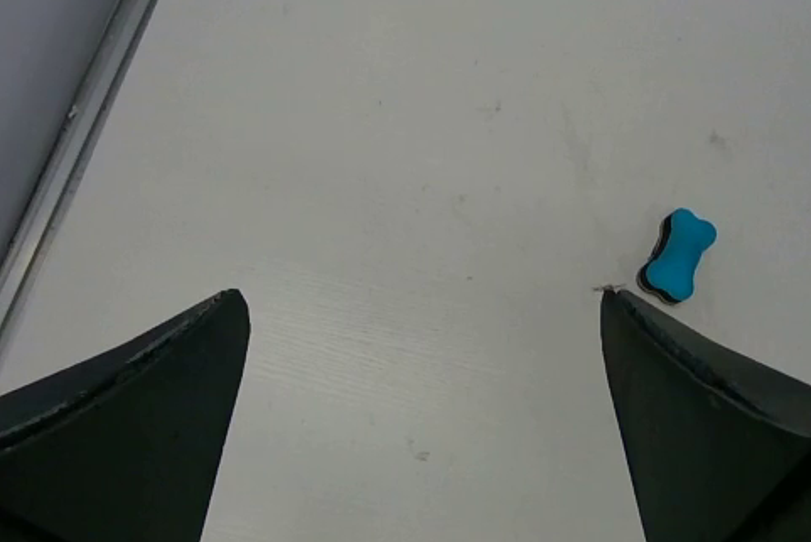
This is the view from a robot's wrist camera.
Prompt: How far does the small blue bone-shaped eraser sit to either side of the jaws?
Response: 16.6 cm to the right

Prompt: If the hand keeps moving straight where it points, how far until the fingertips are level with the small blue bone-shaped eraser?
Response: 20.9 cm

